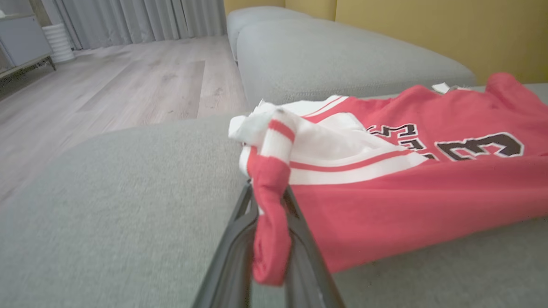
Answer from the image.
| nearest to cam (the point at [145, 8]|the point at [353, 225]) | the point at [353, 225] |
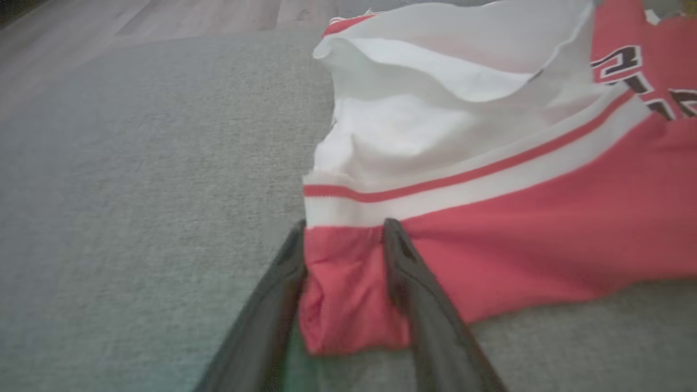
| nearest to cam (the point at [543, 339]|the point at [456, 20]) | the point at [543, 339] |
